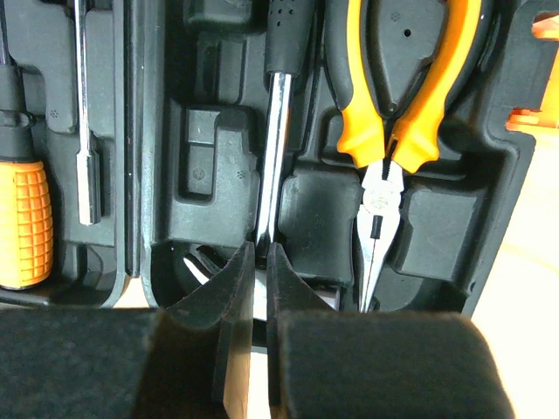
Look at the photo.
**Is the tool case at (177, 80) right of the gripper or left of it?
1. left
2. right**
1

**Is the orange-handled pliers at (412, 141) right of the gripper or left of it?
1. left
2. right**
2

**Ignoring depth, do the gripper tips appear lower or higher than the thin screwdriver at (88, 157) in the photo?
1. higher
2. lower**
2

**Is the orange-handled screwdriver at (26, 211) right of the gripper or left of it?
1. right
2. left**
2

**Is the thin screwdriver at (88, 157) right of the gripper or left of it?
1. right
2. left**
2

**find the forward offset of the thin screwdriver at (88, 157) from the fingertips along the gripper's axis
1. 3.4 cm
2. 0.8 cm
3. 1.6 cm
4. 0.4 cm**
1

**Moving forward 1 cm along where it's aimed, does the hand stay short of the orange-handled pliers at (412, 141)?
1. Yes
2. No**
1

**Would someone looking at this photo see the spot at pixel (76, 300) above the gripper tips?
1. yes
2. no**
2

